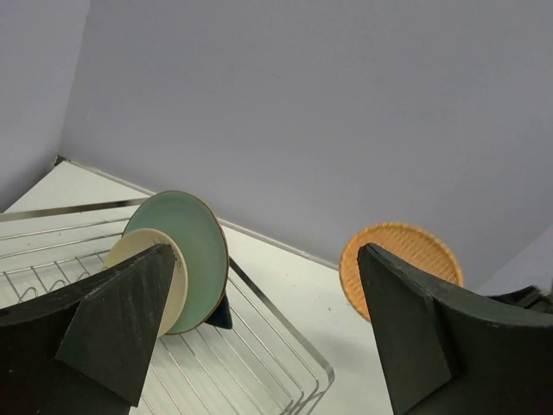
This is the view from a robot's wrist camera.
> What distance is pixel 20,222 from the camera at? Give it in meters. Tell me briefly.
Roughly 0.527 m from the viewpoint.
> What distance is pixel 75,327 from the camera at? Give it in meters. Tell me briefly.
Roughly 0.078 m from the viewpoint.
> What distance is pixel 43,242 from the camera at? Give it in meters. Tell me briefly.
Roughly 0.522 m from the viewpoint.
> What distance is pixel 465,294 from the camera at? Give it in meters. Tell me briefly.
Roughly 0.089 m from the viewpoint.
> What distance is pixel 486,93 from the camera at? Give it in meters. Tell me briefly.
Roughly 0.701 m from the viewpoint.
